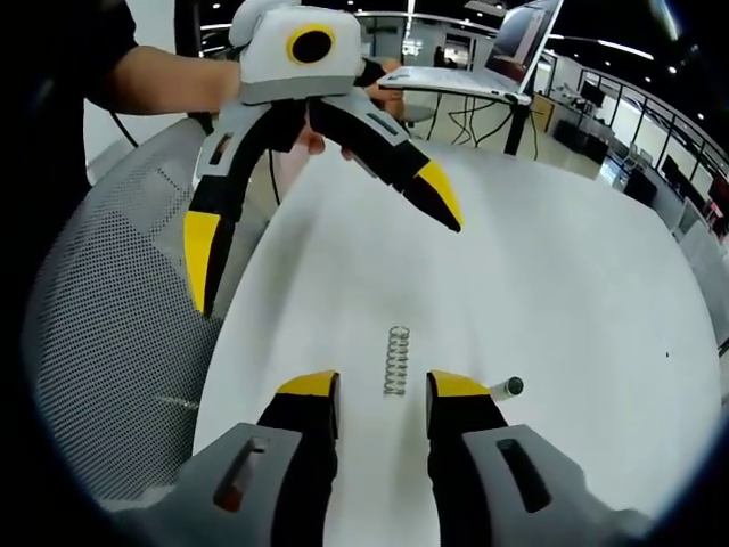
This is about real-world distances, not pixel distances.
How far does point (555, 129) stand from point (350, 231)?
17.344 ft

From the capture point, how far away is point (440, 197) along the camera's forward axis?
0.444ft

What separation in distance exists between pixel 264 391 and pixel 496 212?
33.2 cm

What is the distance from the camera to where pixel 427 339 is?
7.24 inches

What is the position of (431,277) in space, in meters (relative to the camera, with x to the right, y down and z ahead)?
(0.053, 0.008, 0.223)

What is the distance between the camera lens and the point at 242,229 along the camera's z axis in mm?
256

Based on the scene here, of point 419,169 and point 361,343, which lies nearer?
point 419,169

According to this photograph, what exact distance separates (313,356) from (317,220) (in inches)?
6.37

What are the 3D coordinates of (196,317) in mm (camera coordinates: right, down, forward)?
(-175, 47, 187)

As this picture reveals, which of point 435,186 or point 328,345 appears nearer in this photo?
point 435,186

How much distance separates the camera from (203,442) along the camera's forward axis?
0.381 ft

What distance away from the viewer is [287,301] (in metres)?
0.205

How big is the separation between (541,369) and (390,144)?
213 mm

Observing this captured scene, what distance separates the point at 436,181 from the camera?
13.6 centimetres

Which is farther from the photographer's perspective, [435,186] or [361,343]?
[361,343]

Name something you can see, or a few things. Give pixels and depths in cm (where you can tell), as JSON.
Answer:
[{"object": "pin", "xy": [508, 388], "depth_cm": 10.4}, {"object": "spring", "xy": [396, 360], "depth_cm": 17.1}, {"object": "mesh chair", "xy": [115, 342]}]

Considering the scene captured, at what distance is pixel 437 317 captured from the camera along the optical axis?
7.74 inches

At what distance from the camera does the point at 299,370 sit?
166 mm
